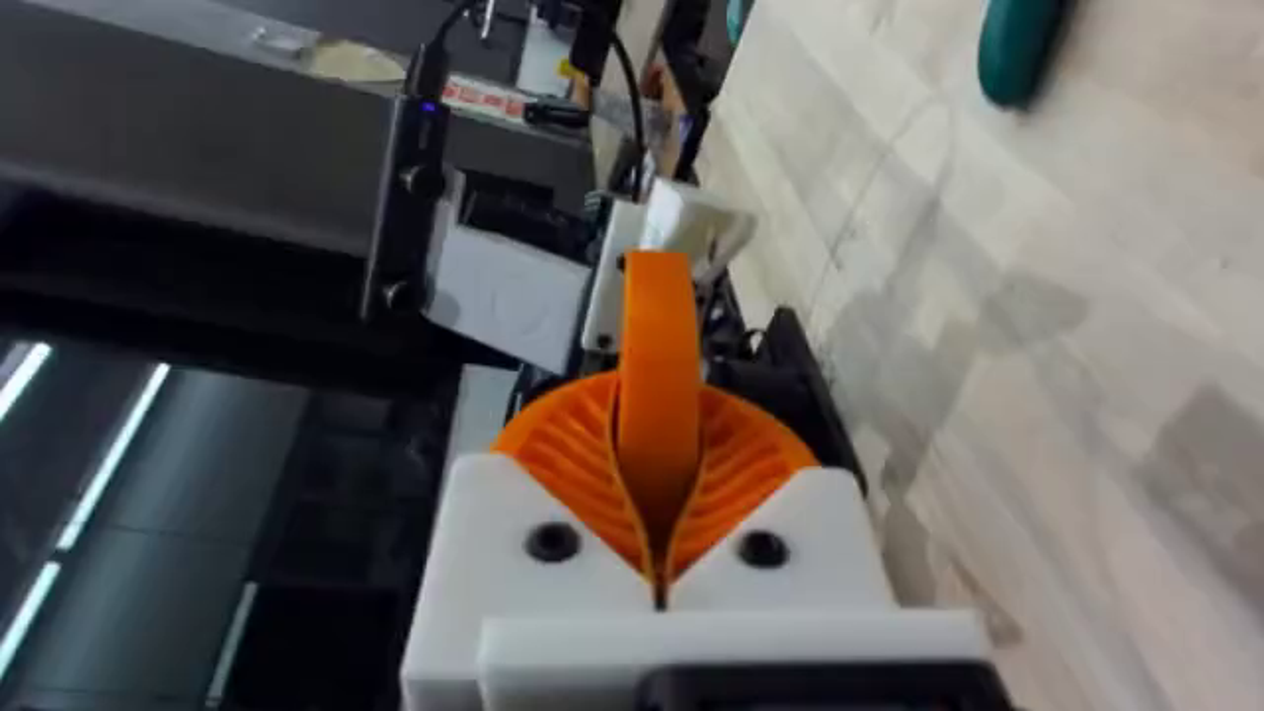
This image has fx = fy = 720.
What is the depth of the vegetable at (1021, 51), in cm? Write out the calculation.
True size ≈ 3.4 cm
Edges: (978, 42), (1049, 57)
Apparent size = √((1049 − 978)² + (57 − 42)²) = 73 px
Distance = focal length × true size / apparent size = 720 × 3.4 / 73 = 33.5 cm
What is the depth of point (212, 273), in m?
3.21
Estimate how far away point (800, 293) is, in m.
0.58
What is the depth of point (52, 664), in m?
2.39
